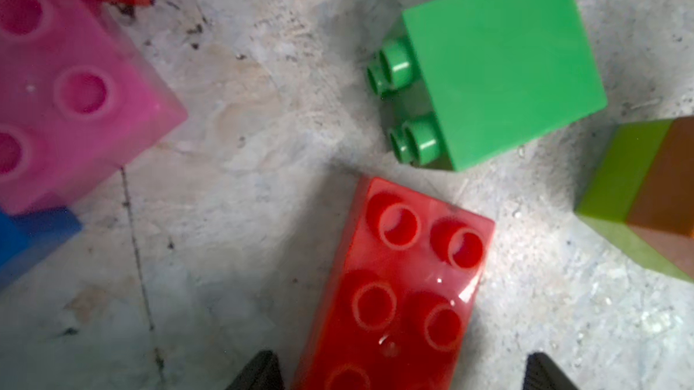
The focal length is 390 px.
left/right distance from the fingertips to the green brick seen at x=482, y=72
Tell me briefly.
About 16 millimetres right, I think.
What's the straight-line gap from fingertip to the long red lego seen at x=400, y=291? Tell me briefly.
Roughly 21 millimetres.
Vertically, in the tool's frame, how far is it from the tool tip's line to the green brick seen at x=482, y=72? Tell me briefly.
64 millimetres up.
By how much should the gripper move forward to bring its tips level with the green brick seen at x=482, y=72? Tell me briefly.
The green brick seen at x=482, y=72: 14 millimetres.
